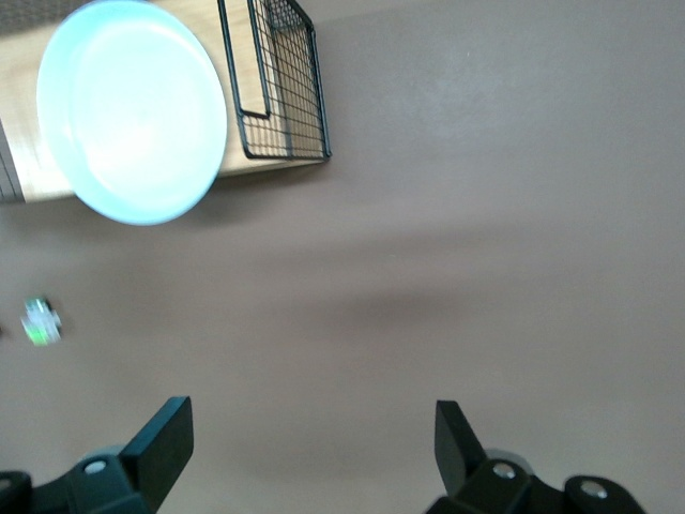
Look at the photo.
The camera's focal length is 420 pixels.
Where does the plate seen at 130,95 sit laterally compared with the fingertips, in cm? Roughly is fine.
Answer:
18 cm left
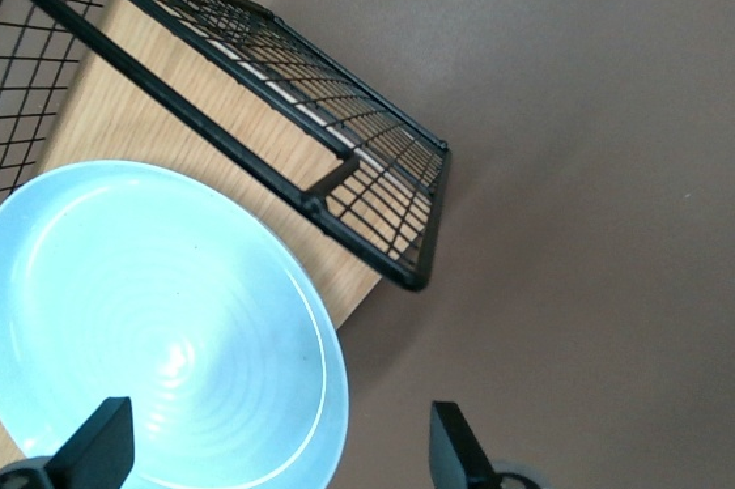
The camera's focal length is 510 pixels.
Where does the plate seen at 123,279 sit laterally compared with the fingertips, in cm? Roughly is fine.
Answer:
8 cm left
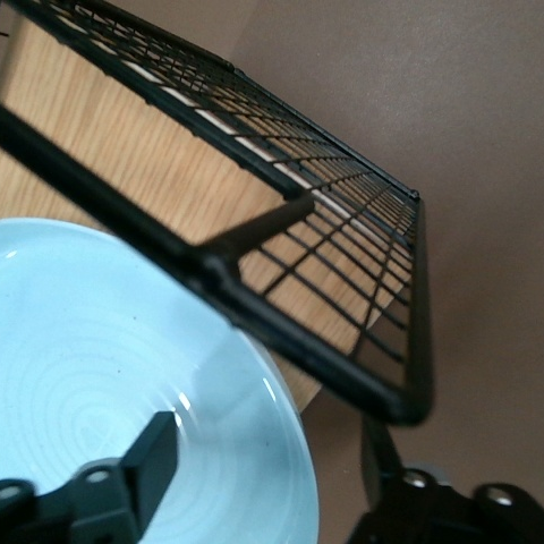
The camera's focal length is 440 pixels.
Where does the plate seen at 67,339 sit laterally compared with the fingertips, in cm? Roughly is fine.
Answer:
8 cm left
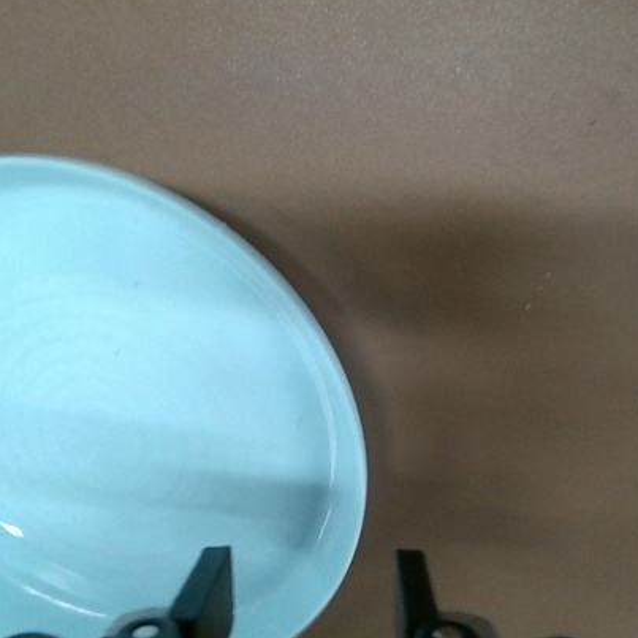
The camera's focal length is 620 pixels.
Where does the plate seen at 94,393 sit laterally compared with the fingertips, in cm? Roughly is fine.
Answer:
8 cm left
